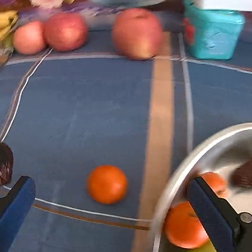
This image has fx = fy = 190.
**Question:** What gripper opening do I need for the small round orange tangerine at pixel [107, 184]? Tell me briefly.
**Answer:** Probably around 4 centimeters.

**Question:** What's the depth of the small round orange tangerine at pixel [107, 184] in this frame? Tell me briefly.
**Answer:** 15 centimeters, roughly.

